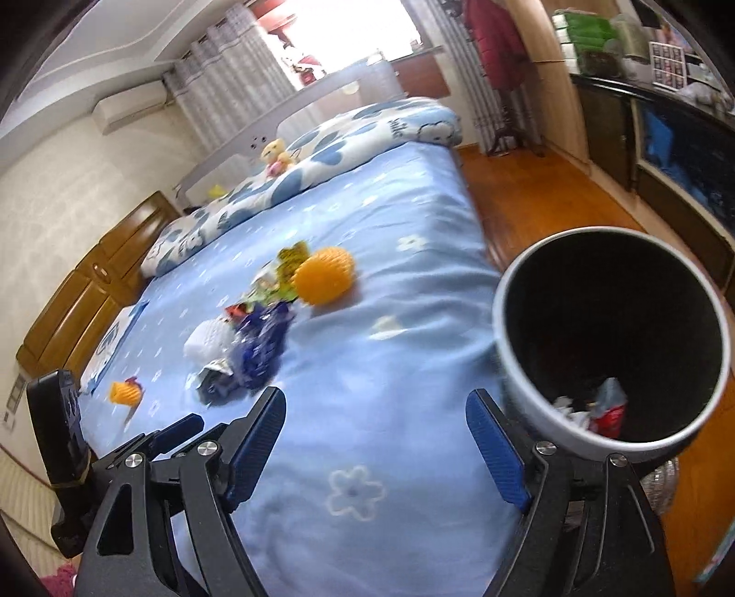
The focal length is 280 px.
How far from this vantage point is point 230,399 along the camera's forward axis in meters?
0.27

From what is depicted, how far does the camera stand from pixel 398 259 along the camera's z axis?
301 millimetres

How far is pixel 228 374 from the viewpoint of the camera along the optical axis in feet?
0.87

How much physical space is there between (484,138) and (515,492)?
6.650 ft

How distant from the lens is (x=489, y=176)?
135.8 cm

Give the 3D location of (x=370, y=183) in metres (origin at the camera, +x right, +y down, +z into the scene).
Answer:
(-0.006, -0.296, 0.580)

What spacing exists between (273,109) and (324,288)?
1392 millimetres

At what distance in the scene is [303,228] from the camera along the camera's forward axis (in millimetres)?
588

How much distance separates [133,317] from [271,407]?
136.6cm

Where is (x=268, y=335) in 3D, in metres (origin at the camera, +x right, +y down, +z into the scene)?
(-0.106, 0.019, 0.278)

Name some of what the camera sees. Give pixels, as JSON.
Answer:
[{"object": "black liner", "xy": [515, 331]}]

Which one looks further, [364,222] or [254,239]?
[254,239]

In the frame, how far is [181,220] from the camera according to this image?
1.33 m

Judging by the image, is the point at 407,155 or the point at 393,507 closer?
the point at 393,507

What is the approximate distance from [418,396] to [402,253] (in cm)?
16.8

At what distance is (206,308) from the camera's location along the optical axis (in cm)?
55.1

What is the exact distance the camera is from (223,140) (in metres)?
1.55

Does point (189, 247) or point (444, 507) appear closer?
point (444, 507)
